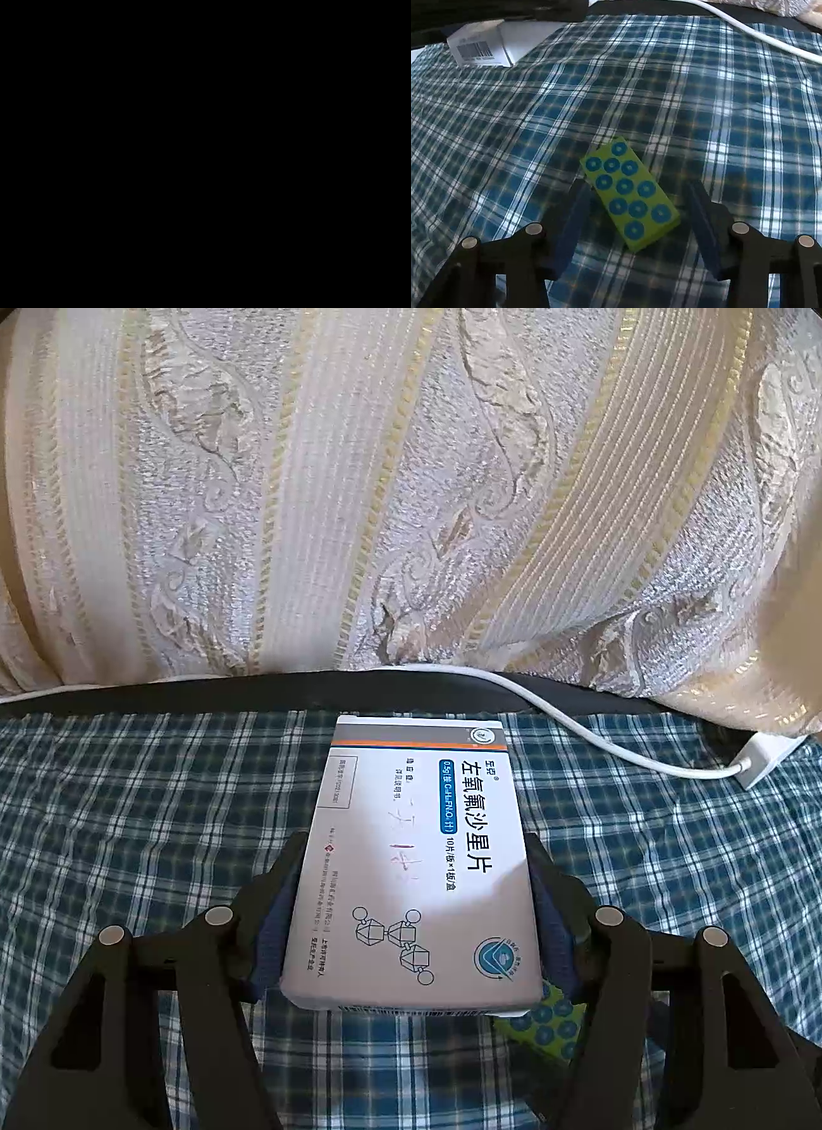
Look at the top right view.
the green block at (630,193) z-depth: 0.115 m
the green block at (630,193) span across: 0.030 m
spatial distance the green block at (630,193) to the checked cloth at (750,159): 0.077 m
